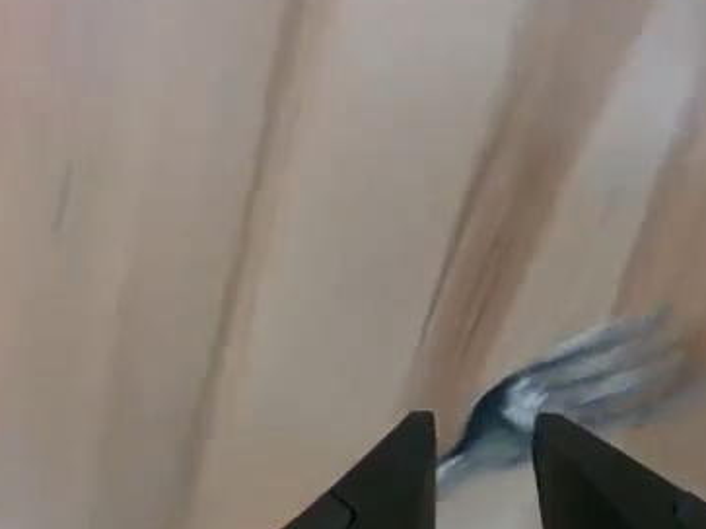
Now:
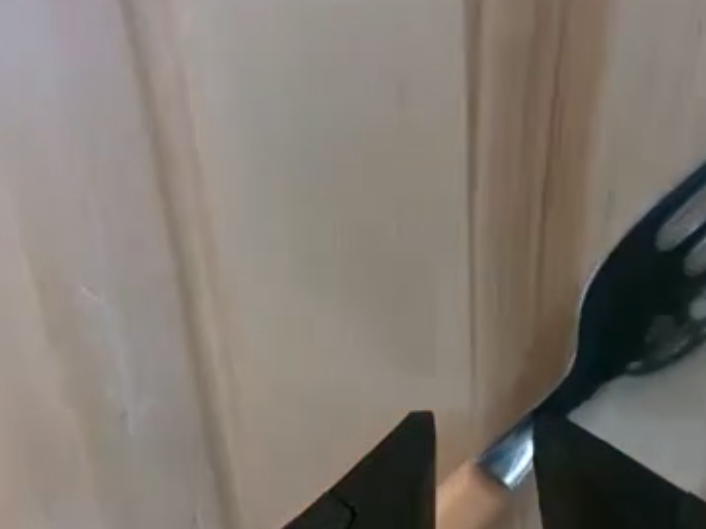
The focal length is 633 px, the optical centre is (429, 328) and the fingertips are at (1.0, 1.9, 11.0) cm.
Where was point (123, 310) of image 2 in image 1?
[178, 317]
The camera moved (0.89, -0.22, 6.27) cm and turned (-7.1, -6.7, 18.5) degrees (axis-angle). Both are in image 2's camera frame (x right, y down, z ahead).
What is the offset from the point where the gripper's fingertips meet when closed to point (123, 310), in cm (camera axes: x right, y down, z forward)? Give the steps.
Same point in image 1: (178, 317)
Lens distortion: small
Without the rotation = (178, 317) rotated by (7.1, 6.7, -18.5) degrees = (255, 307)
Shift in x = 255 - 123 = 132 px
Pixels from centre = 255 - 429 = -174 px
Depth = (focal length * move right - pixels from centre * move ahead) / shift = (633 * 0.89 - (-174) * 6.27) / 132 = (563.37 - (-1090.98)) / 132 = 1654.35 / 132 = 12.5 cm
Right of the camera = (x - centre x) * depth / focal length = (123 - 429) * 12.5 / 633 = -6.0 cm
Down from the camera = (y - centre y) * depth / focal length = (310 - 328) * 12.5 / 633 = -0.4 cm
From the fingertips = (right, down, depth) - fingertips = (-6.0, -0.4, 12.5) - (1.0, 1.9, 11.0) = (-7.0, -2.3, 1.5) cm
Would the fingertips close on that exact spot? no
